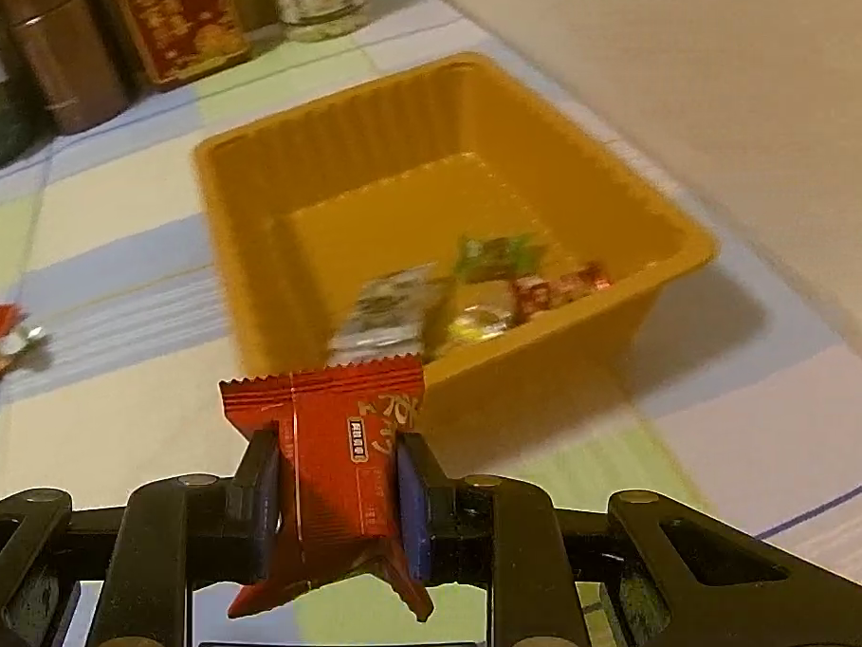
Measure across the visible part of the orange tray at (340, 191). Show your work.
Real size ≈ 21.6 cm
Edge pixels: (223, 284), (642, 179)
Size in pixels = √((642 - 223)² + (284 - 179)²) = 432 px
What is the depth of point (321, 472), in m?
0.133
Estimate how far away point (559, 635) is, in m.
0.060
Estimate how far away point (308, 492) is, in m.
0.129
